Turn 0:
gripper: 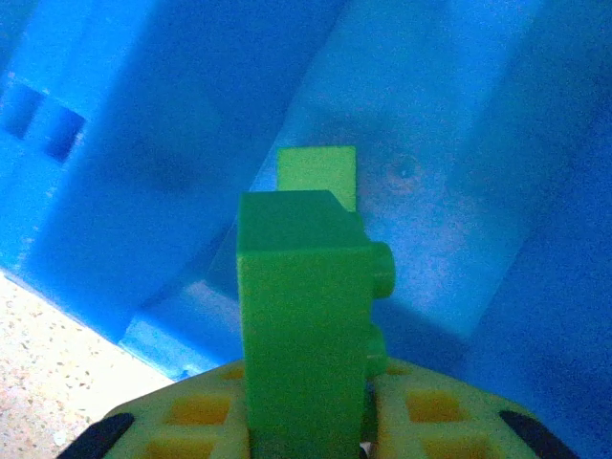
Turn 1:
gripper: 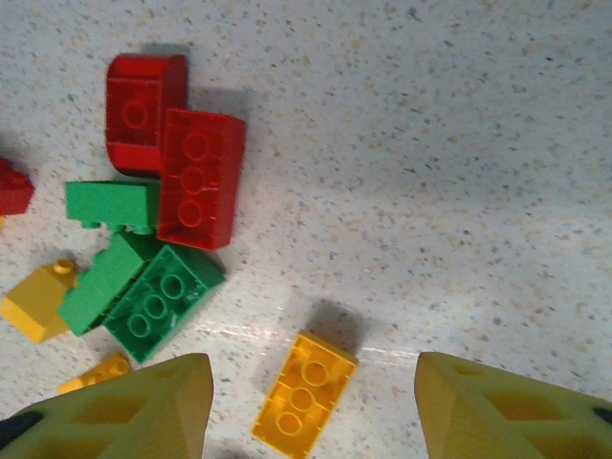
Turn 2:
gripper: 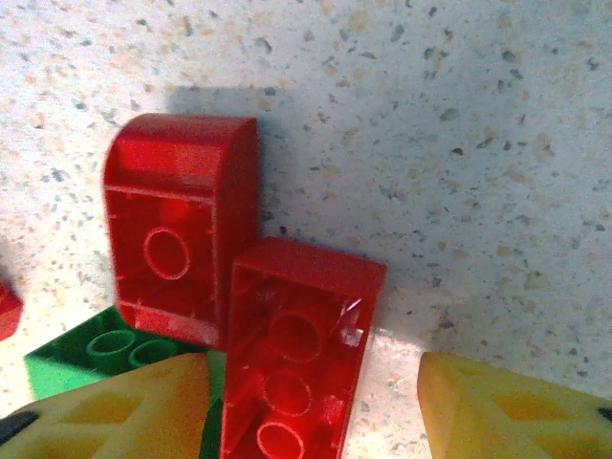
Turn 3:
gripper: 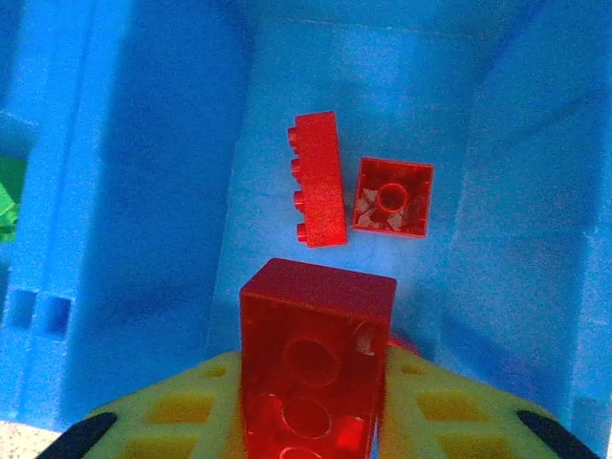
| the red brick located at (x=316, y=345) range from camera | 8.0 cm. |
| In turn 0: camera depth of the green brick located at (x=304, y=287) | 5.2 cm. |
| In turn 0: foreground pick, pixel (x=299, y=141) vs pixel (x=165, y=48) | Pixel (x=165, y=48). |
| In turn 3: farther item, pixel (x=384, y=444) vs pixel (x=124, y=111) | Pixel (x=124, y=111). |
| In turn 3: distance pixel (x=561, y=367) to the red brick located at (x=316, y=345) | 6.9 cm. |
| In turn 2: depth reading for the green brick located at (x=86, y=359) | 11.3 cm. |
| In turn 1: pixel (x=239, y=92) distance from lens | 18.7 cm. |
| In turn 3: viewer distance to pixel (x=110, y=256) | 11.5 cm. |
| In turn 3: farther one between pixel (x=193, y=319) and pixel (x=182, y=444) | Pixel (x=193, y=319). |
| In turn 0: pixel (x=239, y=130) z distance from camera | 14.1 cm. |
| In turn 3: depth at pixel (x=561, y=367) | 9.8 cm. |
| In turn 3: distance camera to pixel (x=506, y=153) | 15.6 cm. |
